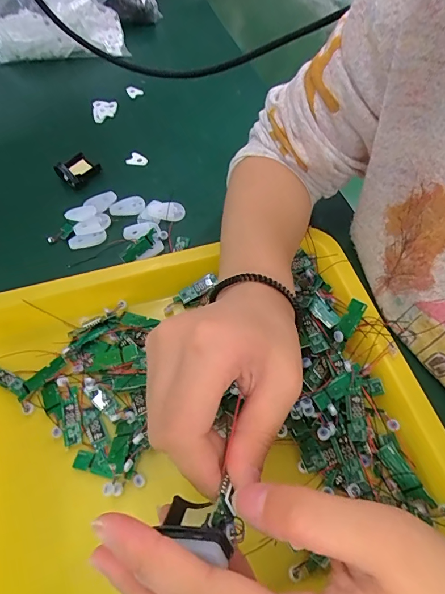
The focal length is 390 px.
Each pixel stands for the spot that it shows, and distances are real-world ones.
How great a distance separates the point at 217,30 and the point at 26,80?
0.410 meters

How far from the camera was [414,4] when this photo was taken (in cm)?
19.3

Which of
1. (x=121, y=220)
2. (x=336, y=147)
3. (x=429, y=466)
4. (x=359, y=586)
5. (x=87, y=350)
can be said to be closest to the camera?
(x=359, y=586)

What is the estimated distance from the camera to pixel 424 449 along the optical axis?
24.9cm

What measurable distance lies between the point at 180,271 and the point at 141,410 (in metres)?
0.116

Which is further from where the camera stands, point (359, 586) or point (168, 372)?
point (168, 372)

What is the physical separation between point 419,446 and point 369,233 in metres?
0.160

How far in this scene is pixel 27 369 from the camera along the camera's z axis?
0.304 m

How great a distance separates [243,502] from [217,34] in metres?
0.883

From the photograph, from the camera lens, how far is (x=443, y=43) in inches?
7.77

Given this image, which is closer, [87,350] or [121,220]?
[87,350]

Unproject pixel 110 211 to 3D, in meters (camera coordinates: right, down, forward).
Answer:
(-0.115, -0.088, 0.399)

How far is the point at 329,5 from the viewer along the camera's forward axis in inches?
80.50

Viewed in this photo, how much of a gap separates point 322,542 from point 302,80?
0.283 metres

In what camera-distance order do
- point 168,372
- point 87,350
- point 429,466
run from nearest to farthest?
point 168,372, point 429,466, point 87,350

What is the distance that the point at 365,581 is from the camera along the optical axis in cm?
12.3

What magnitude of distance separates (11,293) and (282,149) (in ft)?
0.800

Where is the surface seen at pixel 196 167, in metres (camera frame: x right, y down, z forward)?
(-0.029, -0.144, 0.430)

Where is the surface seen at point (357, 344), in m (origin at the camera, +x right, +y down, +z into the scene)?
(0.100, 0.035, 0.285)

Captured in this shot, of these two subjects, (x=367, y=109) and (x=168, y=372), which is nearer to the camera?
(x=168, y=372)

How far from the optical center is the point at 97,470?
0.262 m

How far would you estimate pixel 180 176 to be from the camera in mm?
421

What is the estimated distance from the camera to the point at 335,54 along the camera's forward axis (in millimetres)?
247
